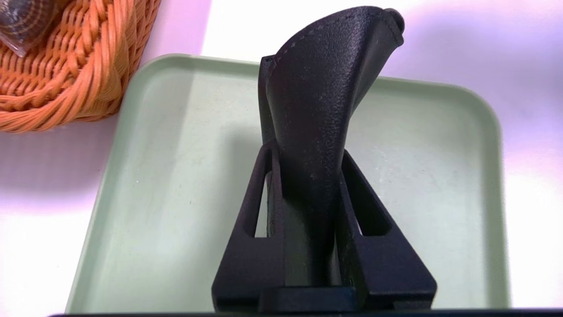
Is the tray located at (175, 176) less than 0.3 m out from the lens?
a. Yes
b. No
a. Yes
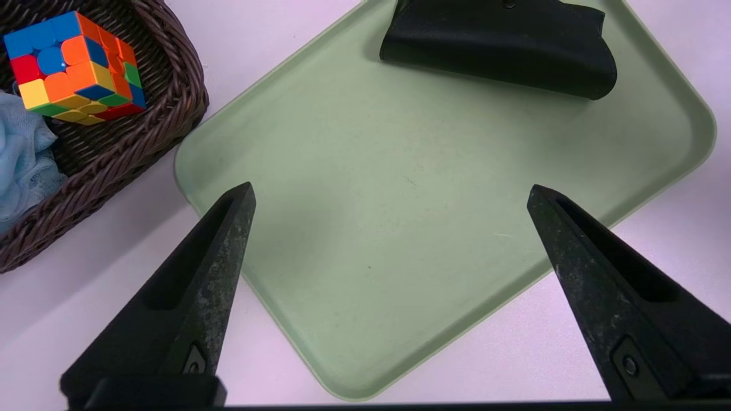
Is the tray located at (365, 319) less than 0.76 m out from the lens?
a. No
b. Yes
b. Yes
